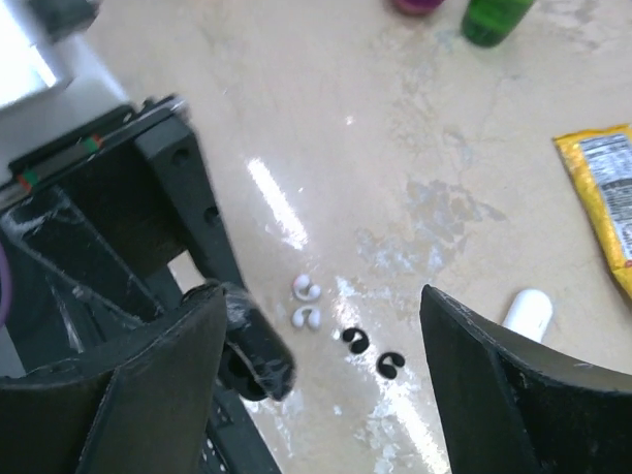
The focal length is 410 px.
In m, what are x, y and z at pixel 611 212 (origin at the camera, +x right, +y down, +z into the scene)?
(0.320, -0.027, 0.427)

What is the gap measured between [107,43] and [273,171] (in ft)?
0.810

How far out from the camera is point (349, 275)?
0.414m

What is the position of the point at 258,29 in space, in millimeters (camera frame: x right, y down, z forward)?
(-69, -249, 493)

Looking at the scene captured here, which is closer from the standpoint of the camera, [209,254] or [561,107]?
[209,254]

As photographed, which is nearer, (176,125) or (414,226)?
(176,125)

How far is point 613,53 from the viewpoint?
520mm

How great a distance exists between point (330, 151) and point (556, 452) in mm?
414

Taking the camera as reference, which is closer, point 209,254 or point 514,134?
point 209,254

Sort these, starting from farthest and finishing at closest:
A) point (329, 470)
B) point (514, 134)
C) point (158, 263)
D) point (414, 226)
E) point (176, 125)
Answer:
point (514, 134) → point (414, 226) → point (329, 470) → point (158, 263) → point (176, 125)

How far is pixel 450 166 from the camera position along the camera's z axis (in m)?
0.457

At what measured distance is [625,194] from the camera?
429 mm

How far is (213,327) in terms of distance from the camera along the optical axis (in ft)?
0.413

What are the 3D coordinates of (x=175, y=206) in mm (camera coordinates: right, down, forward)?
(-58, -13, 169)

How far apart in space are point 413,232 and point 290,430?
0.758ft

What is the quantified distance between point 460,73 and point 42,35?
484 mm

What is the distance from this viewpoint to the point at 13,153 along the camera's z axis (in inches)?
5.69

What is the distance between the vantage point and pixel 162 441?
0.087m

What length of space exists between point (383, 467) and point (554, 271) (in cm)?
27.1

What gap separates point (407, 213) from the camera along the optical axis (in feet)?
1.436

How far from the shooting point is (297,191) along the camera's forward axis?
436mm

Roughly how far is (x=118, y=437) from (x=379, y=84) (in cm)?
47.8

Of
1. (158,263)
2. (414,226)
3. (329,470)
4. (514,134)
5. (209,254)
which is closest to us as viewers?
(209,254)
